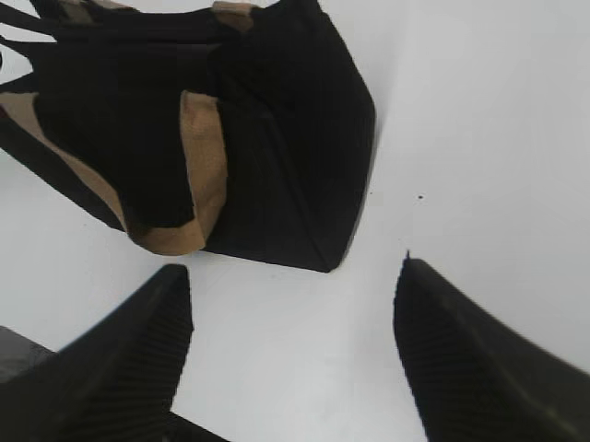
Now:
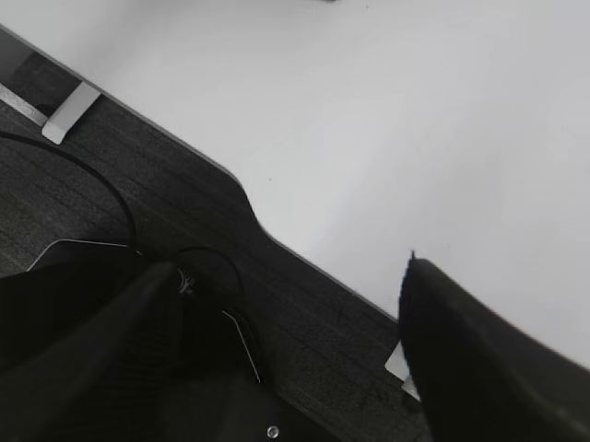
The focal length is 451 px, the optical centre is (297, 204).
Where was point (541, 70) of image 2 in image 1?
[547, 292]
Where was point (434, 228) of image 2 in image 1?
out of view
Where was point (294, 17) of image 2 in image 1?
[295, 289]
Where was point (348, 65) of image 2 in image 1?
[357, 329]
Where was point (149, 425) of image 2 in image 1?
on the gripper
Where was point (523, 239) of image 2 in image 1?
out of view
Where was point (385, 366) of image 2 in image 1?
out of view
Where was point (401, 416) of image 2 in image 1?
out of view
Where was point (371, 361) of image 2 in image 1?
out of view
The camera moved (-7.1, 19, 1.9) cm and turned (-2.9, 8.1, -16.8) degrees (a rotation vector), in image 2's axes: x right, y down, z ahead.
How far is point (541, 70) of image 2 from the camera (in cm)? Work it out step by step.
Same point in image 1: (547, 292)
Lens distortion: small
Without the rotation = (547, 292) rotated by (2.9, -8.1, 16.8) degrees = (438, 319)
Parallax in y = 319 - 70 = 249 px
Pixels from centre = 319 - 204 = 115 px
Depth = (focal length * move down - pixels from centre * move ahead) / parallax = (451 * 19 - 115 * 1.9) / 249 = (8569 - 218.5) / 249 = 8350.5 / 249 = 33.5 cm
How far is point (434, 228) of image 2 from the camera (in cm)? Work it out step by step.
Same point in image 1: out of view, so can't triangulate
Estimated depth ~ 30.9 cm
